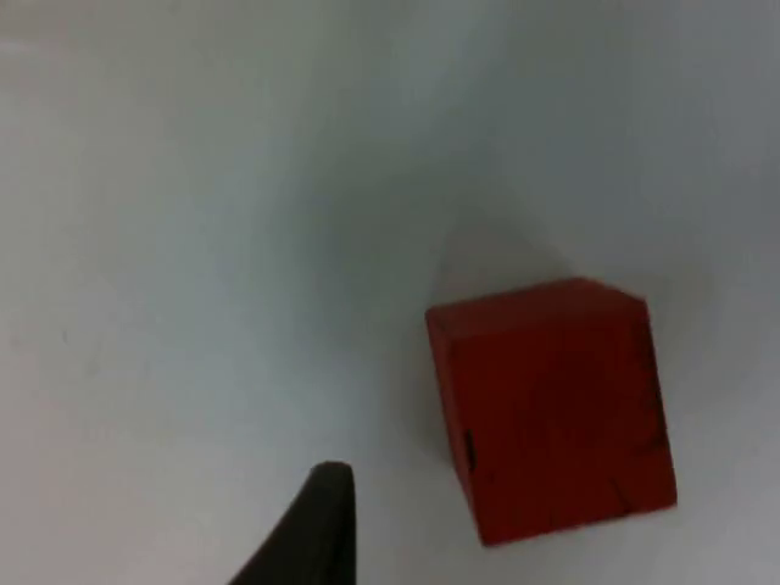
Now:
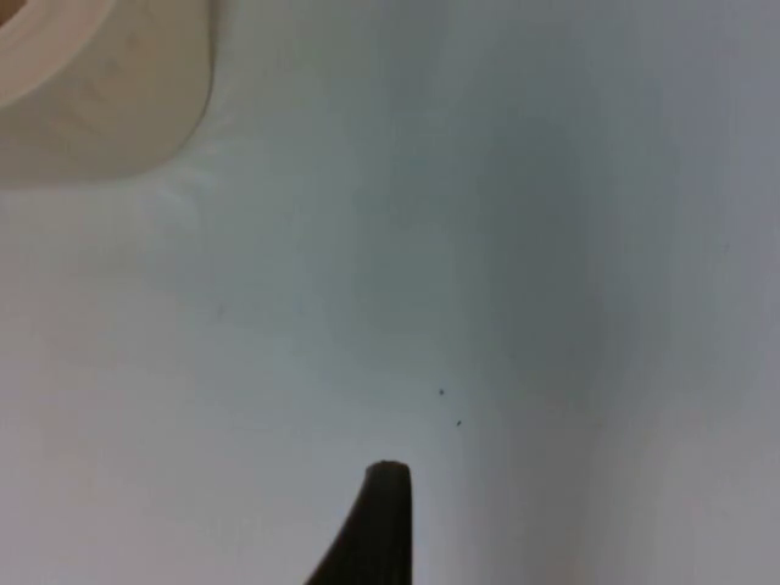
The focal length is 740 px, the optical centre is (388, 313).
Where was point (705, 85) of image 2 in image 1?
out of view
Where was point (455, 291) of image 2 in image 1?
[345, 397]
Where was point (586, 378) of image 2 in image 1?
[496, 568]
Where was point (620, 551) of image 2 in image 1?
out of view
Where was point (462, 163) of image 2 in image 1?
[415, 199]
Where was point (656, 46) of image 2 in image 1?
[774, 99]
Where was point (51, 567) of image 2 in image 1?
out of view
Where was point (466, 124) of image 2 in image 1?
[440, 135]
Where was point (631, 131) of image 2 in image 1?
[688, 225]
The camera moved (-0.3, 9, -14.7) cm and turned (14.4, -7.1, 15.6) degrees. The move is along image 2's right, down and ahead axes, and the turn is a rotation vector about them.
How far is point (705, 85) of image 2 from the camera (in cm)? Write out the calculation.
In image 1: out of view, so can't triangulate
Depth: about 36.3 cm
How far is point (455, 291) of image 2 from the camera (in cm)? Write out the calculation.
In image 1: (345, 397)
Lens distortion: small
Without the rotation = (345, 397) rotated by (-14.4, 7.1, -15.6) degrees = (489, 590)
Parallax in y = 590 - 291 = 299 px
Pixels from centre = 590 - 313 = 277 px
Depth = (focal length * move down - pixels from centre * move ahead) / parallax = (740 * 9 - 277 * (-14.7)) / 299 = (6660 - (-4071.9)) / 299 = 10731.9 / 299 = 35.9 cm
